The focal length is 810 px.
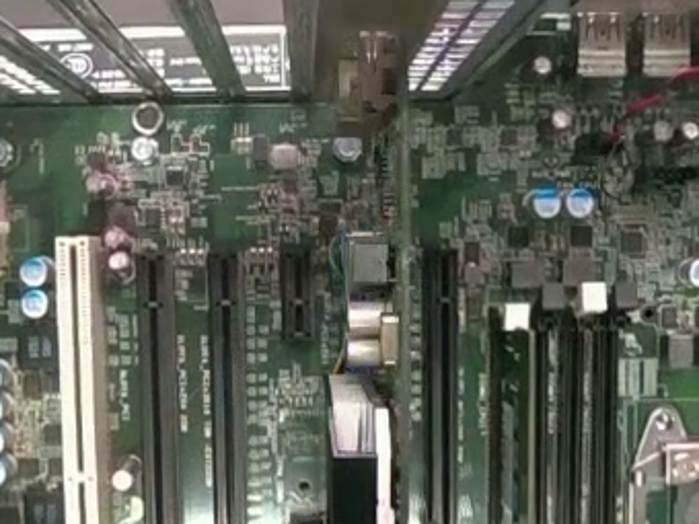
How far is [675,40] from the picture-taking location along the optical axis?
22.2cm

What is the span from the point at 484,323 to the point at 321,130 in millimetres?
73

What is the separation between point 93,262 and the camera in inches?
8.79

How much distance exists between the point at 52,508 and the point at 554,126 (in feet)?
0.585

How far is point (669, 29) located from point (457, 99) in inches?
2.32

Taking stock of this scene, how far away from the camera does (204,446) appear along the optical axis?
0.233 m

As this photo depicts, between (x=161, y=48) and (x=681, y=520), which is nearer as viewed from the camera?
(x=161, y=48)

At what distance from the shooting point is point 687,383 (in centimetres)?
24.0

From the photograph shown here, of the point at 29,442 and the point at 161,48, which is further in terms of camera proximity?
the point at 29,442

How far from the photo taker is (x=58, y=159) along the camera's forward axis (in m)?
0.231

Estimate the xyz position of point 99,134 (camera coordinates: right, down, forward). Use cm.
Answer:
(-7.2, -3.6, 23.2)

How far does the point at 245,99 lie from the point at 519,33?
9.3 cm

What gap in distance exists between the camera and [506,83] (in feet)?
0.772

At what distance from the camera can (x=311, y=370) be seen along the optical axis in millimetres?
235

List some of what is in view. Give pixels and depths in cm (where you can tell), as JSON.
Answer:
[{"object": "green motherboard", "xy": [660, 272], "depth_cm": 23.9}, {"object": "thin green graphics card", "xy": [360, 481]}]

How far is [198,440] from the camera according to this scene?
0.765ft

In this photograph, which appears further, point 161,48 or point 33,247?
point 33,247

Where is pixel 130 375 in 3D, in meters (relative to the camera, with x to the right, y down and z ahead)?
(-0.063, 0.033, 0.232)
